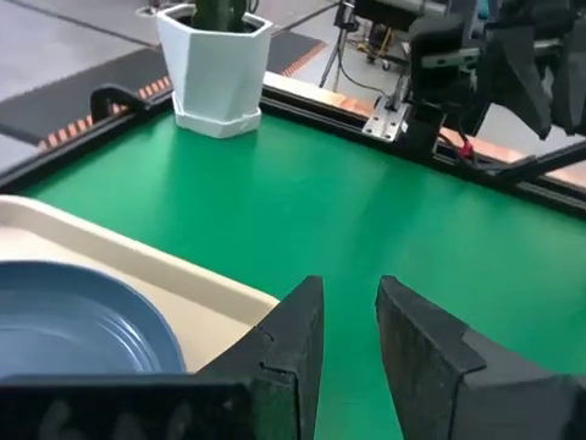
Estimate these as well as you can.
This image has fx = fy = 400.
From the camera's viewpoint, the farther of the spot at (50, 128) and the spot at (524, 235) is the spot at (50, 128).
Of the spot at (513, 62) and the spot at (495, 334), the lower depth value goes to the spot at (513, 62).
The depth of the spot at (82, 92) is 2687 millimeters.
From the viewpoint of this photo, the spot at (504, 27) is 274 millimeters away.
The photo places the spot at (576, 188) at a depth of 614 millimeters.
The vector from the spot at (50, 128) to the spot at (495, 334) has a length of 2551 millimeters.
